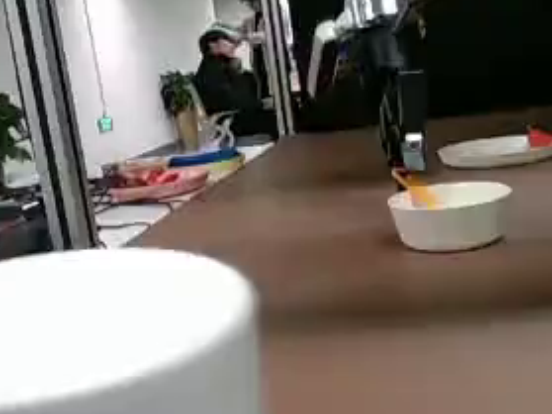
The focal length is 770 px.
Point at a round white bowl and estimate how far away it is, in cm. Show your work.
Position in the image: (467, 222)
Edges: (394, 221), (502, 213)
Span in pixels = sqrt((502 - 394)^2 + (221 - 213)^2) = 108 px
Physical span: about 10.0 cm
Depth = focal length * physical span / span in pixels = 770 * 10.0 / 108 = 71.3 cm
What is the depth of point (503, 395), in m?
0.438
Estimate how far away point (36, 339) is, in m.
0.100
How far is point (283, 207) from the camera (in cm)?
107.3
